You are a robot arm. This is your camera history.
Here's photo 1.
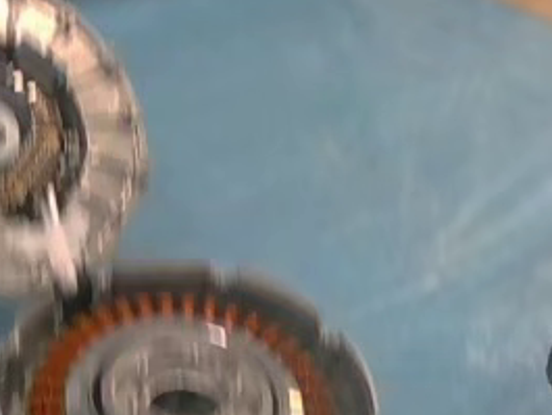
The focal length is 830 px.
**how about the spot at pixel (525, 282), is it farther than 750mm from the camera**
no

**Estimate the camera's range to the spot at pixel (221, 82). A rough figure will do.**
387mm

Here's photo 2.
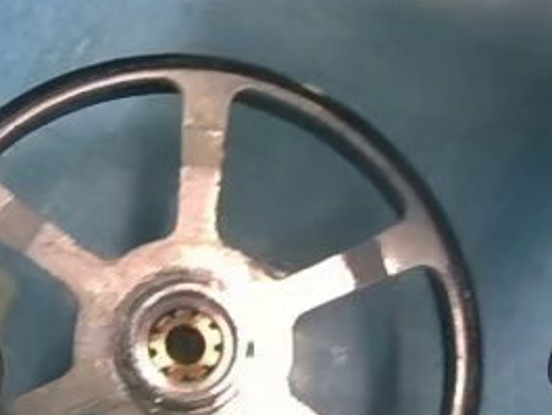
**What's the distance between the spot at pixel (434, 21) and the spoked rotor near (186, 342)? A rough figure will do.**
84mm

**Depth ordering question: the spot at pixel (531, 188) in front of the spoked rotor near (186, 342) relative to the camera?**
no

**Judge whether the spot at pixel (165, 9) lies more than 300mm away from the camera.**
no

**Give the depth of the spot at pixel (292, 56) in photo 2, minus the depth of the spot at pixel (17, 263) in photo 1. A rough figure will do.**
-42mm

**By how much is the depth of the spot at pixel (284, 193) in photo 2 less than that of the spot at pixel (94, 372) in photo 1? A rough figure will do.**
43mm

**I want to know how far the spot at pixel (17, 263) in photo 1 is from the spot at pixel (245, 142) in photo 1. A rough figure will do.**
164mm

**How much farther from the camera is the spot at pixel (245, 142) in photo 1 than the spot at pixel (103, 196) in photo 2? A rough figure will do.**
205mm

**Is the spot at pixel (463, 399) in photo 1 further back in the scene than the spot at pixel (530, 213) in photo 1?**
no

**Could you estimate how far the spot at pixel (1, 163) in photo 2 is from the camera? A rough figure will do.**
140mm

